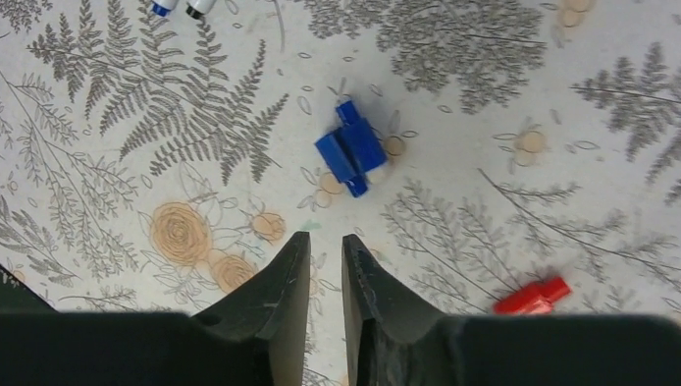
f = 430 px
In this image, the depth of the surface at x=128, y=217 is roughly 250 millimetres.
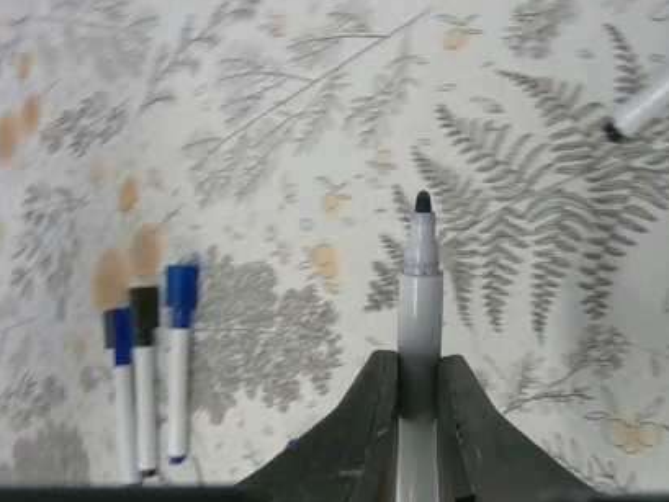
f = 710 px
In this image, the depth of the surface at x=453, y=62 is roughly 277 millimetres.
